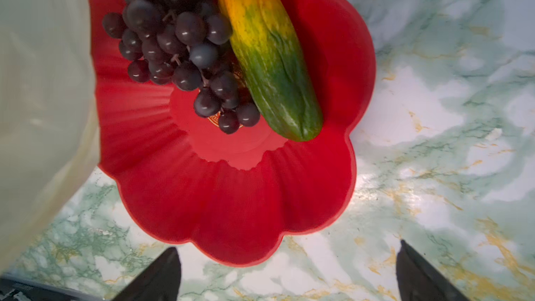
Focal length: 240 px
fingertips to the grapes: 13.2 cm
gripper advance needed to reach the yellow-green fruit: 9.1 cm
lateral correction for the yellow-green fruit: 1.1 cm left
